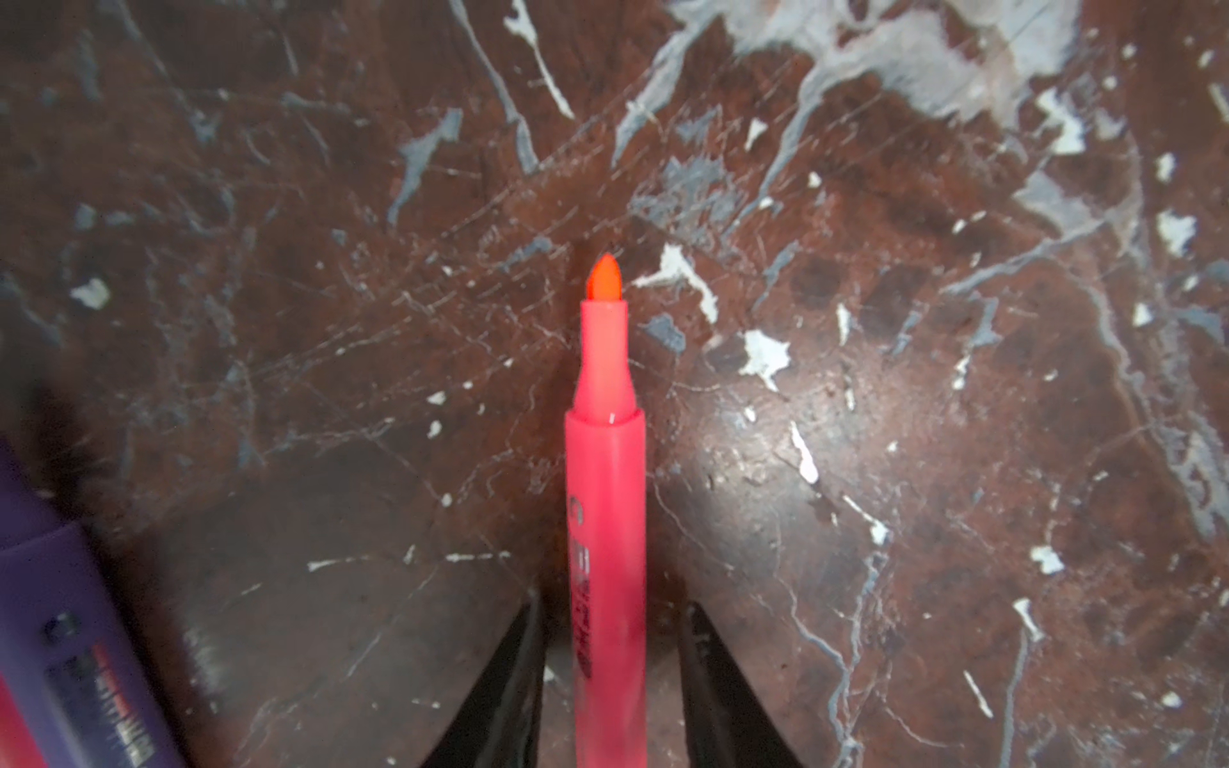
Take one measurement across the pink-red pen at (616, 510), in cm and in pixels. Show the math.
Physical span ≈ 1.5 cm
Edges: (566, 510), (646, 510)
Span in the image = 646 - 566 = 80 px
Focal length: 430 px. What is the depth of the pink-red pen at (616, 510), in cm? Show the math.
Depth = focal length × physical span / span in the image = 430 × 1.5 / 80 = 8.1 cm
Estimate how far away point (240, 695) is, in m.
0.10
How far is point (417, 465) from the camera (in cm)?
8.9
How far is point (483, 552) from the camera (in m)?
0.09
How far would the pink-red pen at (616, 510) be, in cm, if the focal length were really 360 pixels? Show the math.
Depth = focal length × physical span / span in the image = 360 × 1.5 / 80 = 6.8 cm
